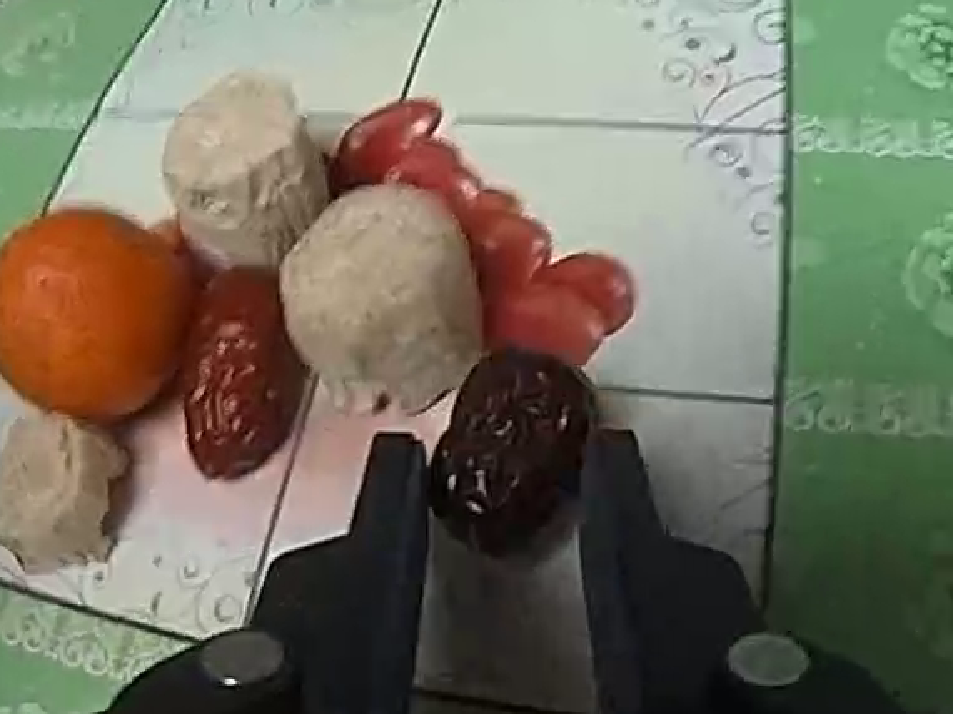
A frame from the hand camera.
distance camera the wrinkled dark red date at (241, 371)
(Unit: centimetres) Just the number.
14.0
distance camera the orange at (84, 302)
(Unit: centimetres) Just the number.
13.6
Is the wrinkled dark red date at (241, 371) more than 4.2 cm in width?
Nope.
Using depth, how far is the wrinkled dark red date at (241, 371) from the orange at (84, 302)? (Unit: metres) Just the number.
0.024
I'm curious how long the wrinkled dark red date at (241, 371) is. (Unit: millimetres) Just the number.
30
